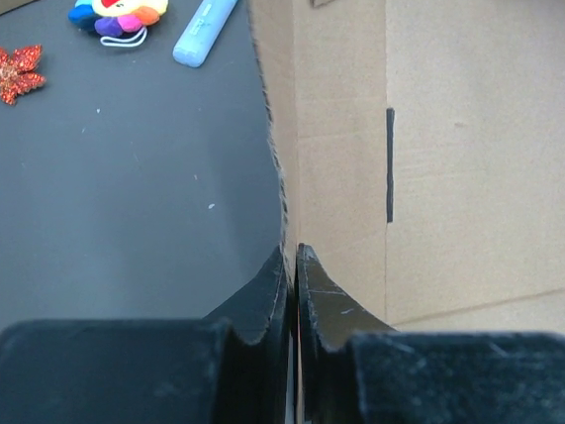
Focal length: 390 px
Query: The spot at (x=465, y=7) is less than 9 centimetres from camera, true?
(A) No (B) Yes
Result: (A)
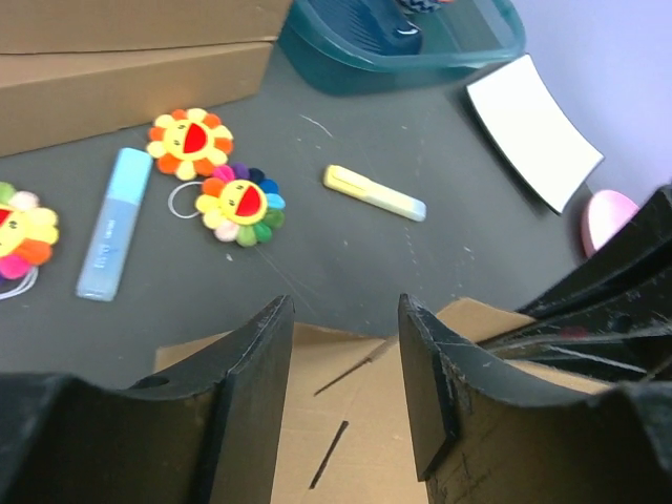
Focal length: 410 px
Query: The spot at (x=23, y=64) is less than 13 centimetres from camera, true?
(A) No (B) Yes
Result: (A)
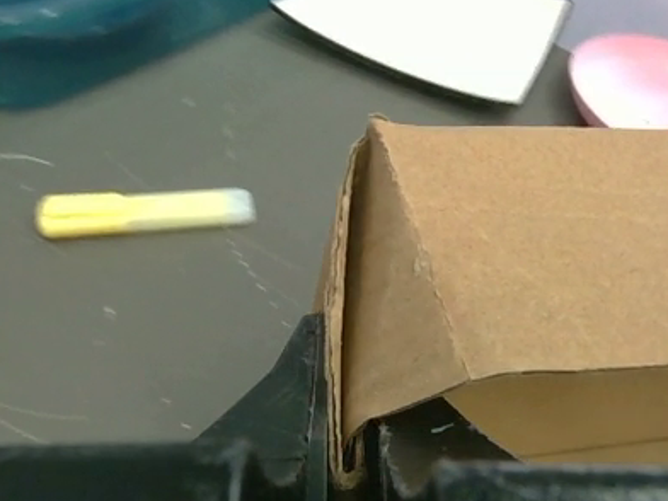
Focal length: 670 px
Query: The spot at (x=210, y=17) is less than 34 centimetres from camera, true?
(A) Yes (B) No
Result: (B)
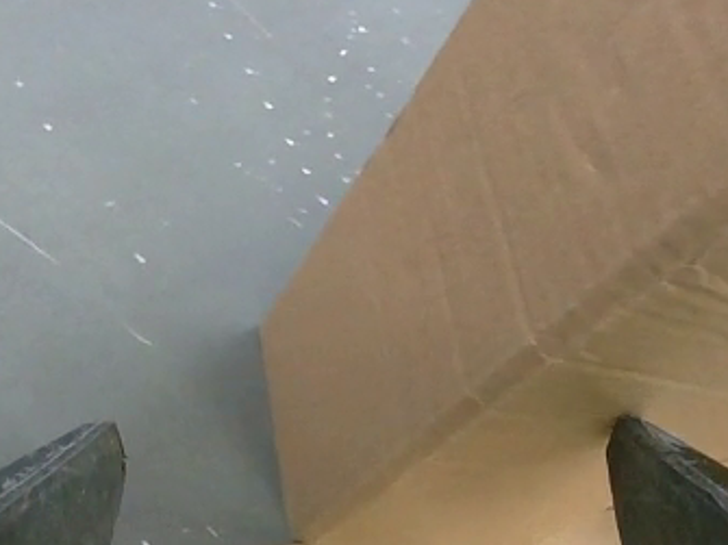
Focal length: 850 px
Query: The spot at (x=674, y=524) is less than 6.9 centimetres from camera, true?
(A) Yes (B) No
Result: (B)
